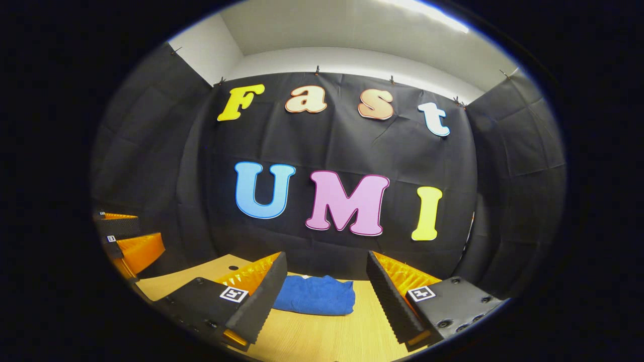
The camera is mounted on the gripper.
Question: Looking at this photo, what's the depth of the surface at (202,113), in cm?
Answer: 94.8 centimeters

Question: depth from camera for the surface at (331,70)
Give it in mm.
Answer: 1110 millimeters

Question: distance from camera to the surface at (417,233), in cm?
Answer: 71.7 centimeters

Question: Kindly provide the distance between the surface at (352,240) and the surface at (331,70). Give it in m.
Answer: 1.530 meters

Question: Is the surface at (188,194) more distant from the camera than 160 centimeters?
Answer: nope

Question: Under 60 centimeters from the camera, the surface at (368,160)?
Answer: nope

